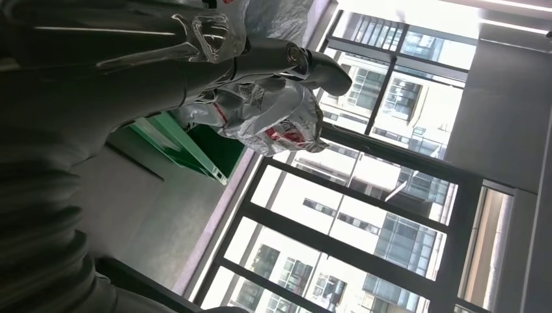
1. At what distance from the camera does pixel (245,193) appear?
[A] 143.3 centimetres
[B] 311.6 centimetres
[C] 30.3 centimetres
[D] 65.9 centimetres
[B]
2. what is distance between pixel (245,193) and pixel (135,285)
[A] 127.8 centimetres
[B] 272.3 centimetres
[B]
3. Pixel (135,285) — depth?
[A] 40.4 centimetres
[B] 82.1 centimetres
[A]
